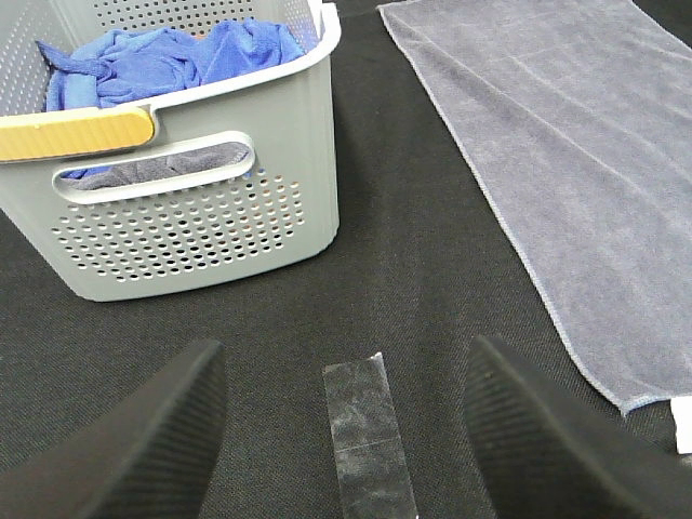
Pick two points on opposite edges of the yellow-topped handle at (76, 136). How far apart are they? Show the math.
Actual size ≈ 2.5 cm
Endpoints: (73, 109), (78, 154)
Size in pixels = √((78 − 73)² + (154 − 109)²) = 45 px
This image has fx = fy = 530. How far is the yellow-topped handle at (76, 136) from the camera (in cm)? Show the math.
Depth = focal length × actual size ÷ size in pixels = 530 × 2.5 ÷ 45 = 29.4 cm
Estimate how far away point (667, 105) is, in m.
0.56
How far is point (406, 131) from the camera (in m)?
0.56
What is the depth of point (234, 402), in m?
0.38
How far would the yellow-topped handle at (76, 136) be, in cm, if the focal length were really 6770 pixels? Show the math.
Depth = focal length × actual size ÷ size in pixels = 6770 × 2.5 ÷ 45 = 376.1 cm
